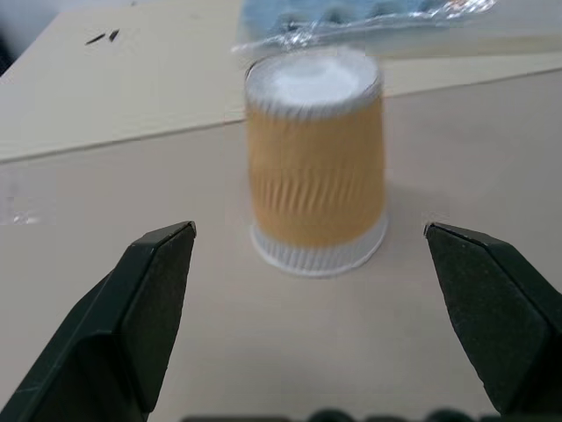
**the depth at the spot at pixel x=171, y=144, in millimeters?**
Around 254 millimeters.

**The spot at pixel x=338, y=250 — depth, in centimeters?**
I'd say 16.2 centimeters.

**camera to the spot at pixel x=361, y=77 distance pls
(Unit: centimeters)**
Depth: 12.7 centimeters.

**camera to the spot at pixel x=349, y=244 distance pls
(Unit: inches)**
The spot at pixel x=349, y=244 sits about 6.4 inches away.

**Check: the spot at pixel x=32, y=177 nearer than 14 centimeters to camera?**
No.

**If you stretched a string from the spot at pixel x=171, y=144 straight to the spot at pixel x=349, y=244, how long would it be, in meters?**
Roughly 0.159 meters.

